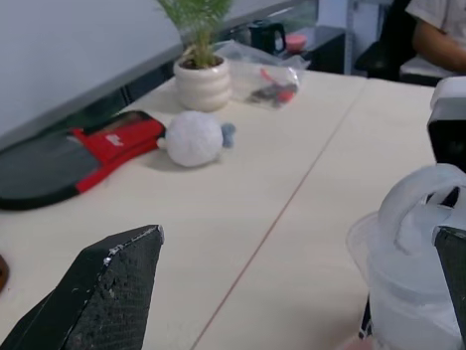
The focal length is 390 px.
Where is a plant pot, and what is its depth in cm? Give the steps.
Location: (204, 88)
Opposite edges: (177, 88), (230, 84)
Size in the image = √((230 − 177)² + (88 − 84)²) = 53 px
True size ≈ 9.3 cm
Depth = focal length × true size / size in the image = 390 × 9.3 / 53 = 68.4 cm
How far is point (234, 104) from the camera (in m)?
0.714
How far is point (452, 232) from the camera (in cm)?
9.5
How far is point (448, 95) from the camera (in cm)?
18.2
